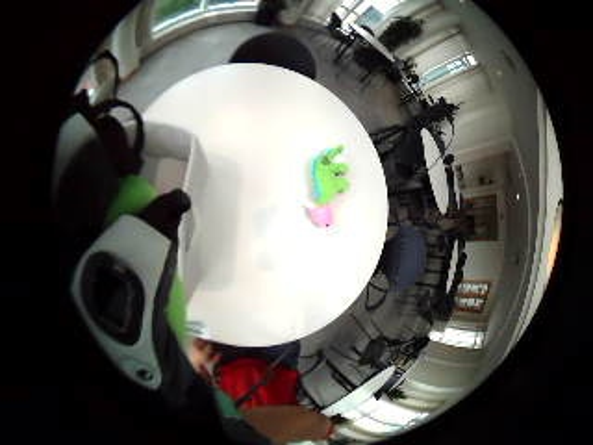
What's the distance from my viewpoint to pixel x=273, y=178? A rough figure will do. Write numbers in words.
forty-five centimetres
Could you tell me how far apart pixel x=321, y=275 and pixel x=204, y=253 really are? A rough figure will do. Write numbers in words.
thirty-eight centimetres
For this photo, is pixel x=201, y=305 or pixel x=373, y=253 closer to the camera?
pixel x=201, y=305
